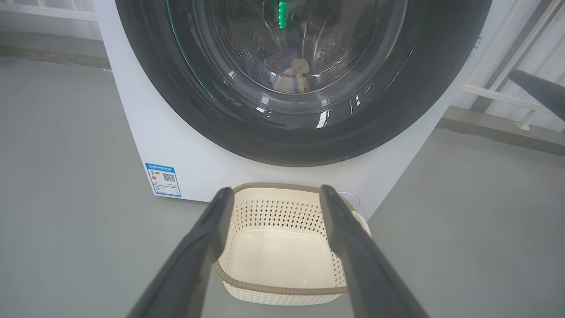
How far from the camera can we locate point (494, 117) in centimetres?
135.7

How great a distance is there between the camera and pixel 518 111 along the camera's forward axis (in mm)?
1317

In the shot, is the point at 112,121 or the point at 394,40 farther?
the point at 112,121

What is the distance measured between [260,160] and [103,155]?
1.835 ft

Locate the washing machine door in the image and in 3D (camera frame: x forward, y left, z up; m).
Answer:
(419, 88), at (0.306, -0.198, 0.097)

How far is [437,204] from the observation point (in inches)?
27.84

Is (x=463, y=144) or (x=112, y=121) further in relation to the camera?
(x=463, y=144)

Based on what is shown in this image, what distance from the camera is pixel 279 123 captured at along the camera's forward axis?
14.79 inches

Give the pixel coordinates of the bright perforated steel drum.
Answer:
(335, 49)

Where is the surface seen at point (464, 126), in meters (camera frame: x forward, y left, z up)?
(1.212, -1.046, 0.167)

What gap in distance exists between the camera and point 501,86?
4.055 ft

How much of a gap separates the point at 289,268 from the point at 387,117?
37.2cm

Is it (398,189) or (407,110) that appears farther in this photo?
(398,189)

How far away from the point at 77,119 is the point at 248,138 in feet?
2.462

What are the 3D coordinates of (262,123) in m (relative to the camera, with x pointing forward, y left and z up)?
(0.374, 0.035, 0.055)

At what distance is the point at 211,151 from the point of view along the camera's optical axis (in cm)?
44.0

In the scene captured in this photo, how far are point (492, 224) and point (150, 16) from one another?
3.359ft

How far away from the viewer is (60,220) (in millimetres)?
472

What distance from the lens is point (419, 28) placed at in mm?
270

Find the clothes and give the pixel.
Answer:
[287, 75]
